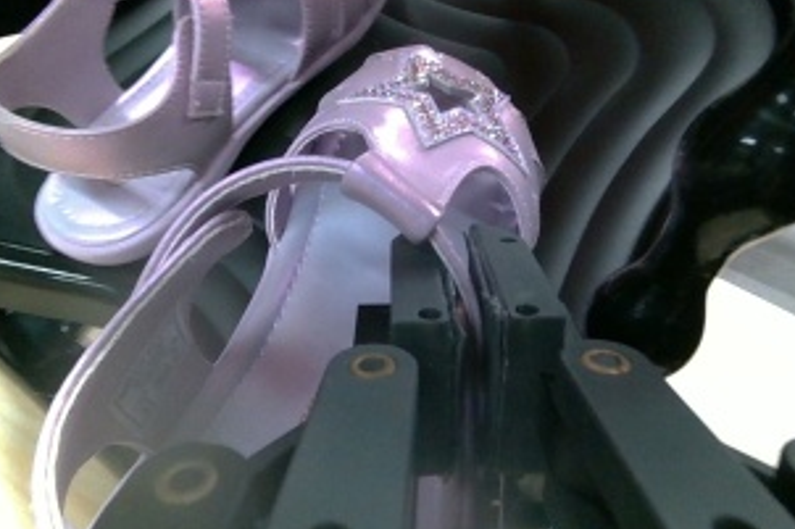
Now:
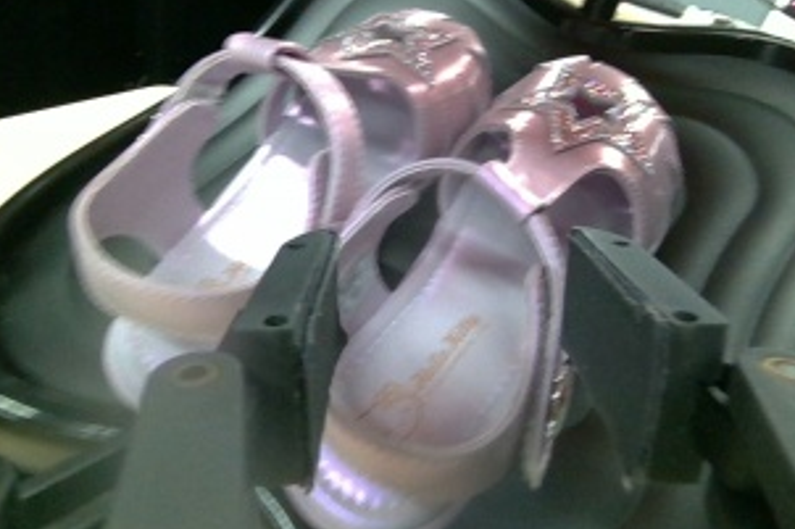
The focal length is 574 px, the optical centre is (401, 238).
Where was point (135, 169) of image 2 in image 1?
[41, 45]
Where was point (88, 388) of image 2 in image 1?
[25, 238]
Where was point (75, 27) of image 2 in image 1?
out of view
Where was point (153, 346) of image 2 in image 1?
[67, 193]
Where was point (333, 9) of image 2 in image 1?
out of view
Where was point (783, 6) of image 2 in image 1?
out of view
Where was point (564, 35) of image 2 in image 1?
out of view
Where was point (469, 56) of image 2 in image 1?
out of view
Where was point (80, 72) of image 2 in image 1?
out of view
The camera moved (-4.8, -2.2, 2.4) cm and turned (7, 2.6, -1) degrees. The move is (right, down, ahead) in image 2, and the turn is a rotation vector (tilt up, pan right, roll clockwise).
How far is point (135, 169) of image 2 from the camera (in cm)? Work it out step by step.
Match in image 1: (41, 45)
Lens distortion: small
With the camera's turn undone = (41, 45) rotated by (-7, -2.6, 1) degrees = (20, 110)
Disparity in x = 20 - 135 = -115 px
Pixels from centre = 20 - 401 = -381 px
Depth = (focal length * move right - pixels from centre * move ahead) / disparity = (574 * (-4.8) - (-381) * 2.4) / (-115) = (-2755.2 - (-914.4)) / (-115) = -1840.8 / (-115) = 16.0 cm
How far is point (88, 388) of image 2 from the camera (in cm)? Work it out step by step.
Match in image 1: (25, 238)
Lens distortion: small
With the camera's turn undone = (25, 238) rotated by (-7, -2.6, 1) degrees = (-17, 303)
Disparity in x = -17 - 88 = -105 px
Pixels from centre = -17 - 401 = -418 px
Depth = (focal length * move right - pixels from centre * move ahead) / disparity = (574 * (-4.8) - (-418) * 2.4) / (-105) = (-2755.2 - (-1003.2)) / (-105) = -1752 / (-105) = 16.7 cm
